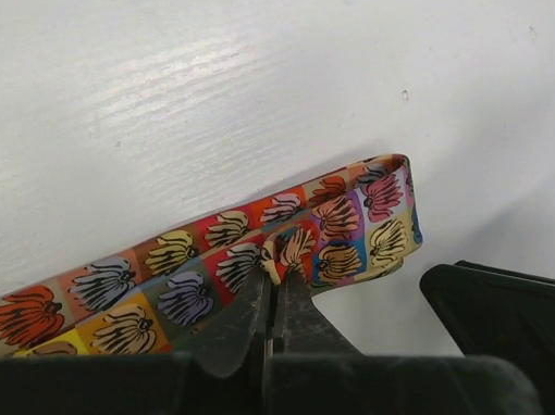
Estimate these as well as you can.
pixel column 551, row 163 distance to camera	9.2 in.
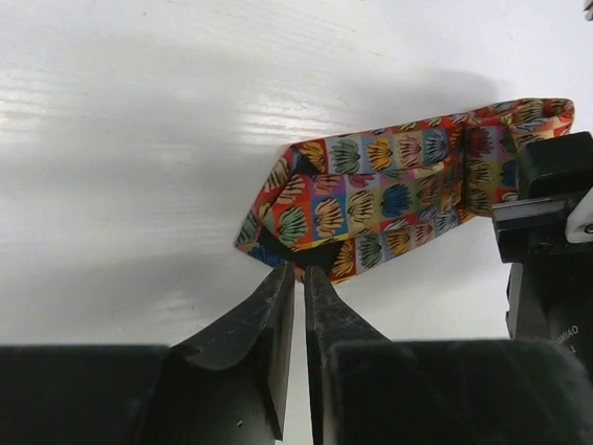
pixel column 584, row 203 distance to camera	4.2 in.
